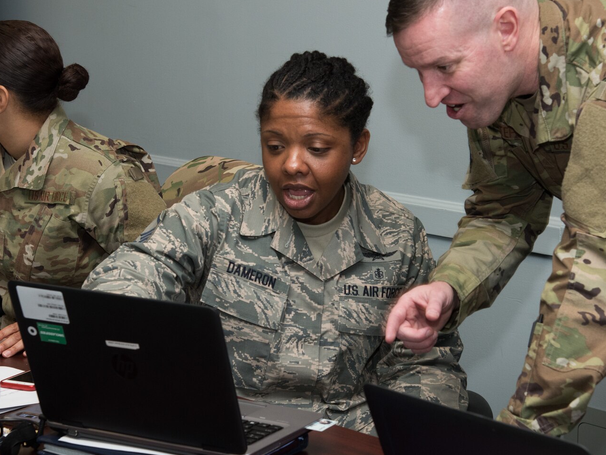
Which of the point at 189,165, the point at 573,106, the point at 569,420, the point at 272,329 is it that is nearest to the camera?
the point at 569,420

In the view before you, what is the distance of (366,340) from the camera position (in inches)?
72.1

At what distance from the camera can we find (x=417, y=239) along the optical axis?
190cm

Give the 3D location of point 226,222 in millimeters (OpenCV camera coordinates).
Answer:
(-159, -10, 1860)

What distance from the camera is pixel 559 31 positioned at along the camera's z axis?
1448 millimetres

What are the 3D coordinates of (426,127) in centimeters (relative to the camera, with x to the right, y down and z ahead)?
(38, -30, 270)

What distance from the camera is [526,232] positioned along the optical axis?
5.85 feet

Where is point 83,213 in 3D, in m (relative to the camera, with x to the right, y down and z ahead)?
(-0.55, -0.04, 2.24)

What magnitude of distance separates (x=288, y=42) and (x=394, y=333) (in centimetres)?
173

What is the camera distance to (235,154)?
3178 mm

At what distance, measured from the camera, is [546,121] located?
4.97 ft

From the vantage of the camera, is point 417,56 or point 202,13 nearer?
point 417,56

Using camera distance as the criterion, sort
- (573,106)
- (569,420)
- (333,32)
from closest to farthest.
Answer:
(569,420)
(573,106)
(333,32)

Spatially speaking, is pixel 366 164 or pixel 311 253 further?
pixel 366 164

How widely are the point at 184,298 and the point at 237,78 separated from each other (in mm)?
1389

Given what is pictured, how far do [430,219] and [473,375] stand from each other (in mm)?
511

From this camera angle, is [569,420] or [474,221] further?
[474,221]

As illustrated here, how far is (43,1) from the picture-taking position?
3.72 m

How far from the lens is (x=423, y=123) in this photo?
2.70 m

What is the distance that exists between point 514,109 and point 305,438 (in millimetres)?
687

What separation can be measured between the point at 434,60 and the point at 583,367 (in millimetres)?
530

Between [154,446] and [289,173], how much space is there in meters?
0.68

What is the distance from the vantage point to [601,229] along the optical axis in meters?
1.23
